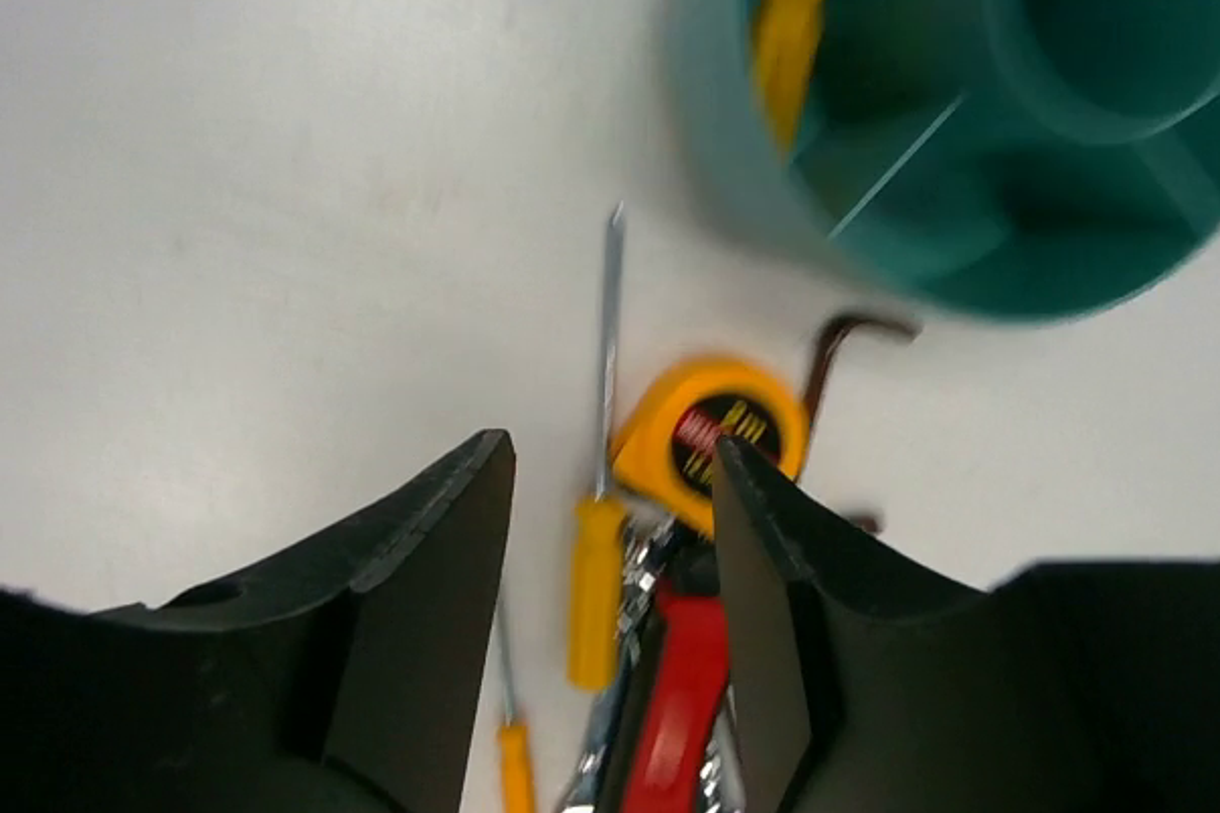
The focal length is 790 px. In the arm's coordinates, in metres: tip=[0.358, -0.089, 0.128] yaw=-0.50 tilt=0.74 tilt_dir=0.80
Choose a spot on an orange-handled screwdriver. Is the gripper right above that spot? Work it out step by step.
Orange-handled screwdriver: pixel (794, 1)
Where the gripper would land: (541, 348)
Offset right in the image ~ 0.048 m
Offset up in the image ~ 0.090 m
Image right, in the arm's axes = (cos(yaw), sin(yaw)) = (cos(-0.50), sin(-0.50)) = (0.878, -0.479)
Image up, in the arm's axes = (-sin(yaw), cos(yaw)) = (0.479, 0.878)
Move = offset right * image right + offset up * image up = 0.048 * (0.878, -0.479) + 0.090 * (0.479, 0.878) = (0.085, 0.056) m
Goal = tip + move = (0.358, -0.089) + (0.085, 0.056) = (0.443, -0.033) m
Length of the move = sqrt(0.085**2 + 0.056**2) = 0.102 m
Lined up (within 0.02 m)? 0.102 >= 0.02, so no
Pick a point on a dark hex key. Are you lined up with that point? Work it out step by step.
Dark hex key: pixel (824, 352)
Where the gripper would land: (541, 348)
Offset right in the image ~ 0.099 m
Offset up in the image ~ -0.005 m
Image right, in the arm's axes = (cos(yaw), sin(yaw)) = (cos(-0.50), sin(-0.50)) = (0.878, -0.479)
Image up, in the arm's axes = (-sin(yaw), cos(yaw)) = (0.479, 0.878)
Move = offset right * image right + offset up * image up = 0.099 * (0.878, -0.479) + (-0.005) * (0.479, 0.878) = (0.085, -0.052) m
Goal = tip + move = (0.358, -0.089) + (0.085, -0.052) = (0.443, -0.141) m
Length of the move = sqrt(0.085**2 + (-0.052)**2) = 0.100 m
Lined up (within 0.02 m)? 0.100 >= 0.02, so no
